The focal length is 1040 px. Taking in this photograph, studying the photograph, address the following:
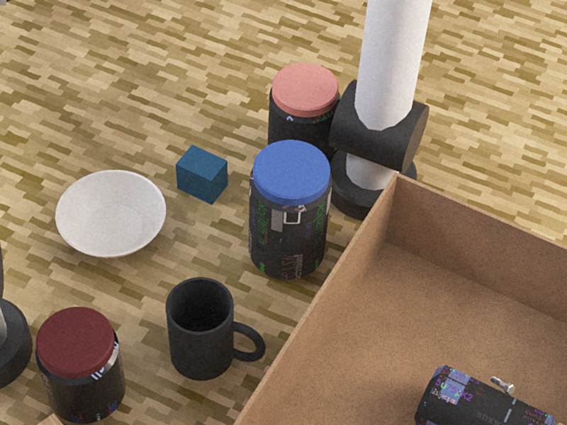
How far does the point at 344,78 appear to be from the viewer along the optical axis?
134.8 centimetres

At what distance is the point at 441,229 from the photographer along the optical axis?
1120 millimetres

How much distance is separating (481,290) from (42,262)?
19.14 inches

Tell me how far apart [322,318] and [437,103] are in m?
0.400

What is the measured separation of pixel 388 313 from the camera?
3.702 ft

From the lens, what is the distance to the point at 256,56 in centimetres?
136.7

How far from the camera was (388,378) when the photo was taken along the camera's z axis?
1080mm

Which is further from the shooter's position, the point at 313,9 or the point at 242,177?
the point at 313,9

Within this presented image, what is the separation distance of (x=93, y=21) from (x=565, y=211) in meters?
0.660

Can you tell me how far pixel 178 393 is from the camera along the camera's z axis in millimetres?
1064

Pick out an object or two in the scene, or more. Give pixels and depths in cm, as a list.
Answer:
- jar (80,365): 96.2 cm
- bolt (506,387): 101.6 cm

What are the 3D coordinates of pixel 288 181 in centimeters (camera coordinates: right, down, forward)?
(0.5, -3.1, 105.0)

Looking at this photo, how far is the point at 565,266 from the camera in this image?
1.062 meters

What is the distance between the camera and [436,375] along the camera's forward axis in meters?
1.011

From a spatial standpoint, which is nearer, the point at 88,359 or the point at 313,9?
the point at 88,359

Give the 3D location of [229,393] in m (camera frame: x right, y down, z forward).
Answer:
(-0.055, 0.185, 1.066)

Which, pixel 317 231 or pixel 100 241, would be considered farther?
pixel 100 241

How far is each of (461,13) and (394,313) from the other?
503 millimetres
